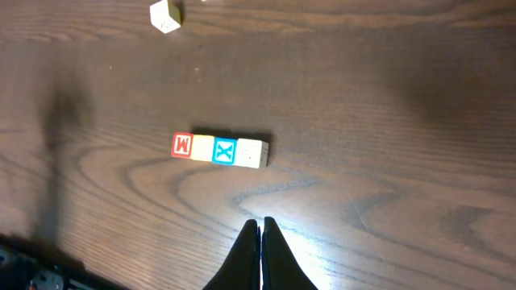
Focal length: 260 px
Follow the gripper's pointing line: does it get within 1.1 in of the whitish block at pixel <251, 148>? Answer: no
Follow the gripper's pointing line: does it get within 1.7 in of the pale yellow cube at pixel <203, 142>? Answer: no
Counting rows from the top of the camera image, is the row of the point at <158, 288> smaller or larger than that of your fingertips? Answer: larger
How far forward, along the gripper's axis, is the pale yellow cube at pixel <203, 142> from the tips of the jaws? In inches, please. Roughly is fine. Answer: 9
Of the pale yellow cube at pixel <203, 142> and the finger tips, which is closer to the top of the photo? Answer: the pale yellow cube at pixel <203, 142>
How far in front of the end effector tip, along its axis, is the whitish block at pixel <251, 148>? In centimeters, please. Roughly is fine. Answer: 20
